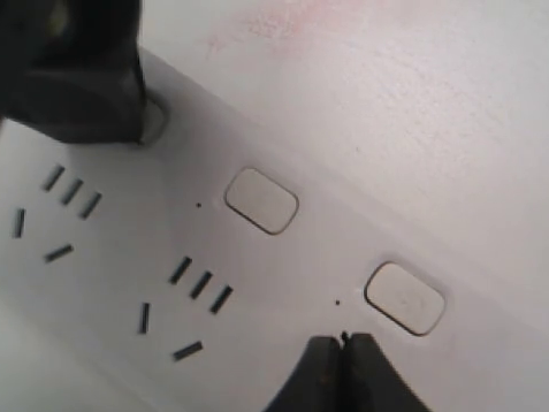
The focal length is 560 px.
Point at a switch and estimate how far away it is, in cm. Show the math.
Location: (404, 298)
Edges: (372, 275), (437, 322)
Size in pixels = sqrt((437 - 372)^2 + (322 - 275)^2) = 80 px
True size: about 2.1 cm
Distance from the camera = focal length * true size / size in pixels = 560 * 2.1 / 80 = 14.7 cm
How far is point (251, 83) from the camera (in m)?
0.167
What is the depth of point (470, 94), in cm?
15.9
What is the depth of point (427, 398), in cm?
14.1
